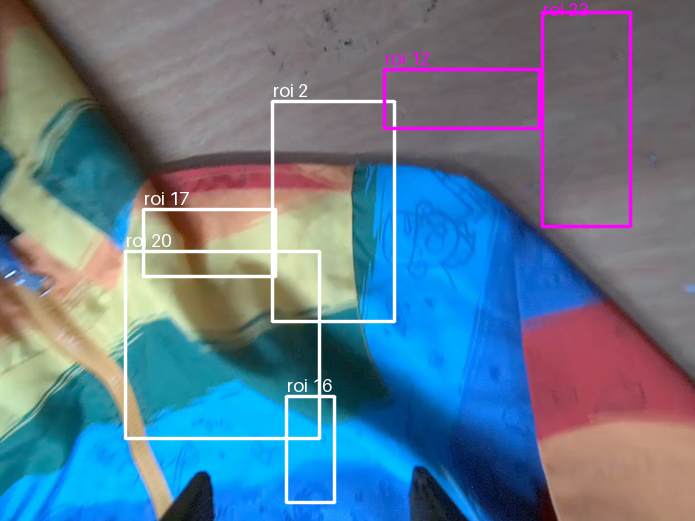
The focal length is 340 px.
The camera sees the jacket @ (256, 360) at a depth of 175 millimetres.
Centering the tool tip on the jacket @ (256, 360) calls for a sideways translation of 23 millimetres left.
